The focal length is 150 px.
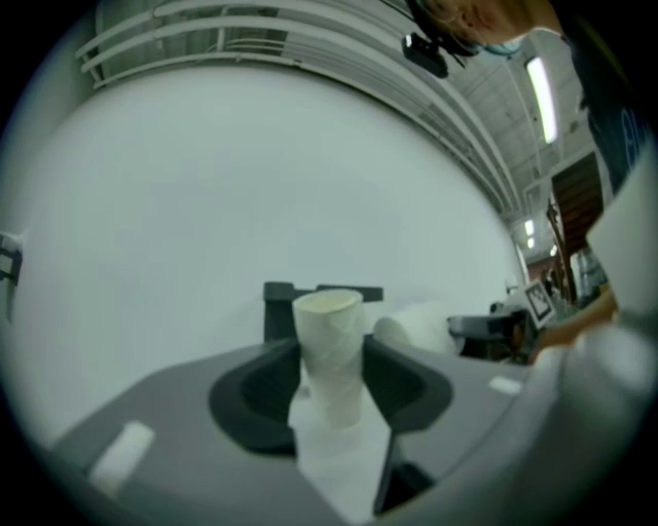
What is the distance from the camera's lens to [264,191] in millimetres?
300

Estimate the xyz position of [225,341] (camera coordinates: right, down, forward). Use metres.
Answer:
(-0.163, 0.123, 0.198)

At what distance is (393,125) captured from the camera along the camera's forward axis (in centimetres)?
80.7

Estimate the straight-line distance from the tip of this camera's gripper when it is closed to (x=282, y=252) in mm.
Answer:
207

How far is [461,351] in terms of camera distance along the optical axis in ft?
0.546

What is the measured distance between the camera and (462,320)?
160 mm

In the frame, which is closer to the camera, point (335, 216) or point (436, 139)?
point (335, 216)

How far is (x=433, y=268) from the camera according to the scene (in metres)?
0.445

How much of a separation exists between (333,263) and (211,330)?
247 mm

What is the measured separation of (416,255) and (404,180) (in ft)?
1.121

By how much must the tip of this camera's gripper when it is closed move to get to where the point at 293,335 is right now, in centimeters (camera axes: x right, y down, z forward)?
(-6.9, 6.7, 12.8)

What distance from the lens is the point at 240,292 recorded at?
22.9 centimetres

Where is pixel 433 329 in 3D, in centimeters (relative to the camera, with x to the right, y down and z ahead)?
(12.6, 8.3, 16.2)

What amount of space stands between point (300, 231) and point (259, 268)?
0.356 ft

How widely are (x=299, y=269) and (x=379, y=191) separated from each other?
14.28 inches

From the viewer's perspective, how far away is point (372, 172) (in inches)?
18.77

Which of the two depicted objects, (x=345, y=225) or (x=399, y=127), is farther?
(x=399, y=127)

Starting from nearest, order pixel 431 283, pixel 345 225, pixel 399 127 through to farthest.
pixel 345 225
pixel 431 283
pixel 399 127

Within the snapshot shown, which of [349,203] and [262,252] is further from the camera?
[349,203]

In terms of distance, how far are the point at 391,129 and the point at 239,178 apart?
974 millimetres

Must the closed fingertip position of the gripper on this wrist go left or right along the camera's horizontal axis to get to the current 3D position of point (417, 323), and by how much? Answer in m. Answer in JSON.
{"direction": "right", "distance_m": 0.098}

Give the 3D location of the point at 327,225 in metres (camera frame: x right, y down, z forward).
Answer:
(-0.007, -0.081, 0.334)

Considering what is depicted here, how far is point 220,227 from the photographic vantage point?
0.245 metres

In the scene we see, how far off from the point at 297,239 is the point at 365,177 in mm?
324

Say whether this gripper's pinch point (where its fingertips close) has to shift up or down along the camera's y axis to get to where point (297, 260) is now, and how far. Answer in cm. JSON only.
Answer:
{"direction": "up", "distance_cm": 5.7}

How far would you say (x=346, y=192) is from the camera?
15.43 inches

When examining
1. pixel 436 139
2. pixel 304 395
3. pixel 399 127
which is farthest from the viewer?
pixel 436 139
